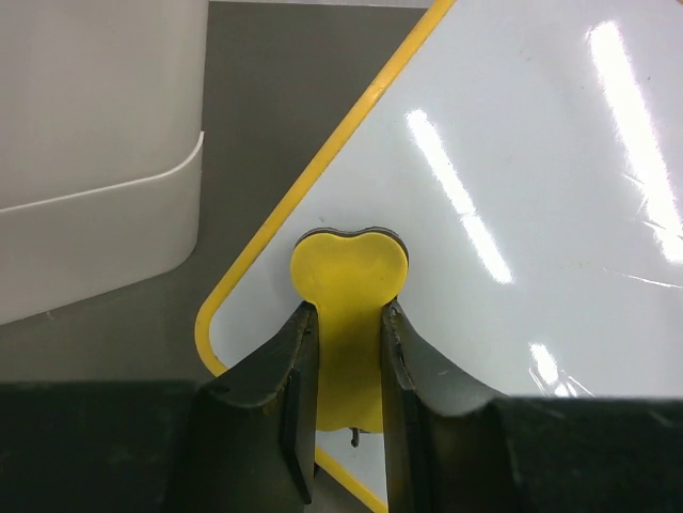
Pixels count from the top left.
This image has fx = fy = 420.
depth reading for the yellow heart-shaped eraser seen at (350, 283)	131 millimetres
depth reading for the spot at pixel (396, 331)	112 millimetres
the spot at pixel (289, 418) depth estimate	76 millimetres
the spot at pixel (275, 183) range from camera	250 millimetres
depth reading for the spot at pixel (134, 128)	123 millimetres
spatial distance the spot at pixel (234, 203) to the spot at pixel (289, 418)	177 millimetres
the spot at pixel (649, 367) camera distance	158 millimetres
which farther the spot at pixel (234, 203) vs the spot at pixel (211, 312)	the spot at pixel (234, 203)
